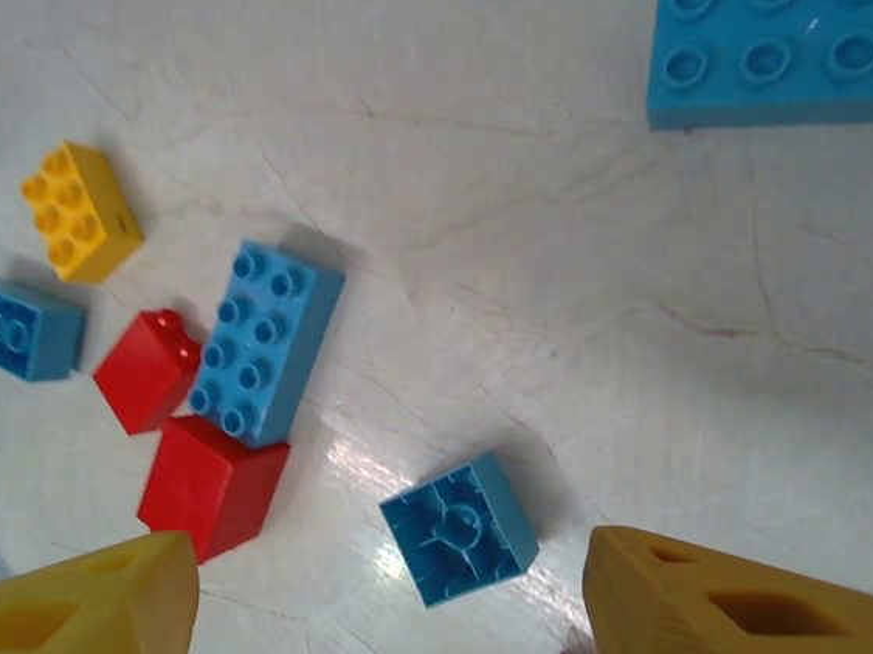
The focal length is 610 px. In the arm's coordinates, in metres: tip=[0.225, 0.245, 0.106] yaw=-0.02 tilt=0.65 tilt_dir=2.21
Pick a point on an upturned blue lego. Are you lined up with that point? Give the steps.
Upturned blue lego: pixel (459, 529)
Spot straight below the gripper: (523, 462)
Offset right in the image ≈ -0.017 m
Offset up in the image ≈ -0.018 m
Image right, in the arm's axes = (cos(yaw), sin(yaw)) = (cos(-0.02), sin(-0.02)) = (1.000, -0.020)
Image up, in the arm's axes = (-sin(yaw), cos(yaw)) = (0.020, 1.000)
Move = offset right × image right + offset up × image up = -0.017 × (1.000, -0.020) + (-0.018) × (0.020, 1.000) = (-0.017, -0.018) m
Goal = tip + move = (0.225, 0.245) + (-0.017, -0.018) = (0.208, 0.227) m
Length of the move = √((-0.017)² + (-0.018)²) = 0.025 m
Lined up (within 0.02 m)? 0.025 ≥ 0.02, so no
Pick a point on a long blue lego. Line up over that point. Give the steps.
Long blue lego: pixel (766, 41)
Spot straight below the gripper: (523, 462)
Offset right in the image ≈ 0.061 m
Offset up in the image ≈ 0.100 m
Image right, in the arm's axes = (cos(yaw), sin(yaw)) = (cos(-0.02), sin(-0.02)) = (1.000, -0.020)
Image up, in the arm's axes = (-sin(yaw), cos(yaw)) = (0.020, 1.000)
Move = offset right × image right + offset up × image up = 0.061 × (1.000, -0.020) + 0.100 × (0.020, 1.000) = (0.063, 0.099) m
Goal = tip + move = (0.225, 0.245) + (0.063, 0.099) = (0.288, 0.344) m
Length of the move = √(0.063² + 0.099²) = 0.117 m
Lined up already (within 0.02 m)? 0.117 ≥ 0.02, so no
